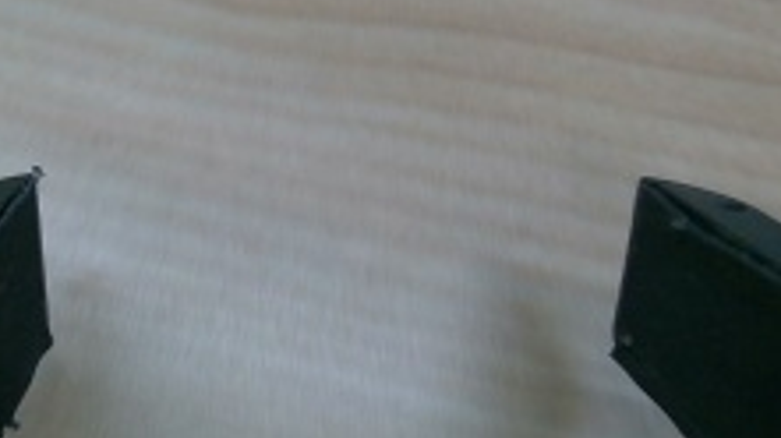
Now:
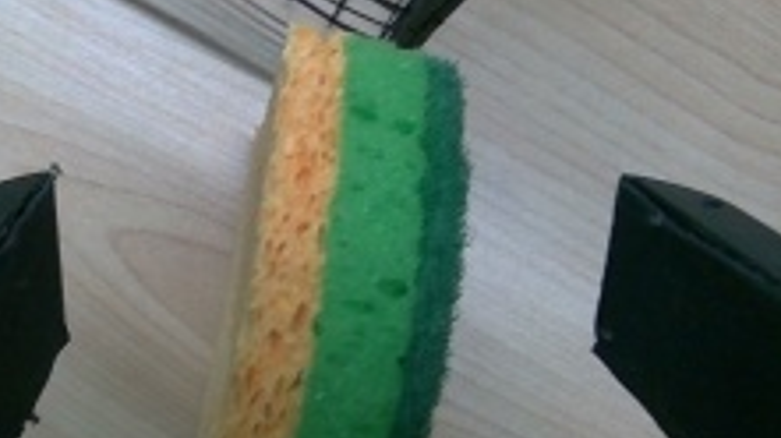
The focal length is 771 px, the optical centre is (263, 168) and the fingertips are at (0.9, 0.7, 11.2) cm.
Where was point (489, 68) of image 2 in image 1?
out of view
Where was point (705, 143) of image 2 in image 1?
[185, 27]
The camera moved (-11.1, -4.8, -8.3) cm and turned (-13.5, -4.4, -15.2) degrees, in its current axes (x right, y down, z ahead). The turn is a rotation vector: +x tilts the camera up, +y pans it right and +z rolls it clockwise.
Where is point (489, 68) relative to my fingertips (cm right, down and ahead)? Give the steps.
Match in image 1: out of view, so can't triangulate
Depth ≈ 20.7 cm
Right of the camera = (x − centre x) × depth / focal length = (489 − 263) × 20.7 / 771 = 6.1 cm
Down from the camera = (y − centre y) × depth / focal length = (68 − 168) × 20.7 / 771 = -2.7 cm
From the fingertips = (right, down, depth) − fingertips = (6.1, -2.7, 20.7) − (0.9, 0.7, 11.2) = (5.2, -3.4, 9.5) cm
Would the fingertips close on that exact spot? no
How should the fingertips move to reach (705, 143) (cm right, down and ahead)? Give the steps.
Match in image 1: (185, 27)
Lens distortion: small
With the camera's turn undone = (185, 27) rotated by (13.5, 4.4, 15.2) degrees = (308, -179)
Parallax in x = 308 − 705 = -397 px
Pixels from centre = 308 − 263 = 45 px
Depth = (focal length × move right − pixels from centre × move ahead) / parallax = (771 × (-11.1) − 45 × (-8.3)) / (-397) = (-8558.1 − (-373.5)) / (-397) = -8184.6 / (-397) = 20.6 cm
Right of the camera = (x − centre x) × depth / focal length = (705 − 263) × 20.6 / 771 = 11.8 cm
Down from the camera = (y − centre y) × depth / focal length = (143 − 168) × 20.6 / 771 = -0.7 cm
From the fingertips = (right, down, depth) − fingertips = (11.8, -0.7, 20.6) − (0.9, 0.7, 11.2) = (10.9, -1.4, 9.4) cm
Would the fingertips close on that exact spot? no
